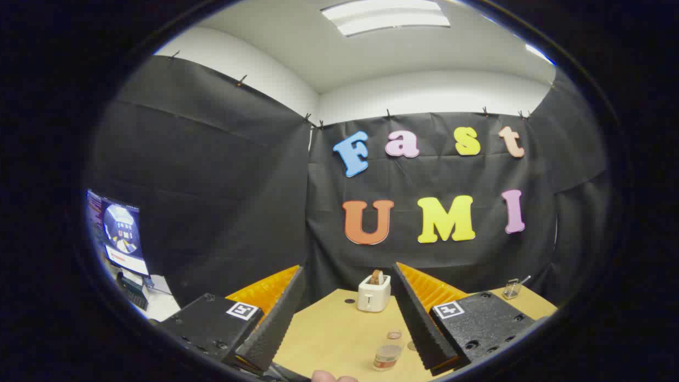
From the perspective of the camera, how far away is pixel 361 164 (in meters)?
1.159

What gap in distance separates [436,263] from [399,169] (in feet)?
2.198

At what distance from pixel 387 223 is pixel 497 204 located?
71.7cm

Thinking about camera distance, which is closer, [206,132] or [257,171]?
[206,132]

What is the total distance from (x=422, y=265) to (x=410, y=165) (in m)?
0.677

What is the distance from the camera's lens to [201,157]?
654 millimetres

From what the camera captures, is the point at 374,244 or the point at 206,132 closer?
the point at 206,132

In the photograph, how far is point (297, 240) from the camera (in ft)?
3.368

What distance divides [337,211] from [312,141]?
71.2 centimetres

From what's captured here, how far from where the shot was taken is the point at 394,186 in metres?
1.027

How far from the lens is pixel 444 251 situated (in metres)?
0.796

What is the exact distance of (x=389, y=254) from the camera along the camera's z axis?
891 millimetres

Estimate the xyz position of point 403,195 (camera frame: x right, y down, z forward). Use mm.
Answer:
(369, 27, 991)

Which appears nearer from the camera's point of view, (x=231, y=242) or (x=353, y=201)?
(x=231, y=242)

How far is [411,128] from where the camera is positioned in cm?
113.5

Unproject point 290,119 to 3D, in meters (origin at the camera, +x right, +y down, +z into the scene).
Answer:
(-0.375, -0.620, 1.227)

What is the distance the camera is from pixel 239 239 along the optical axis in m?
0.788
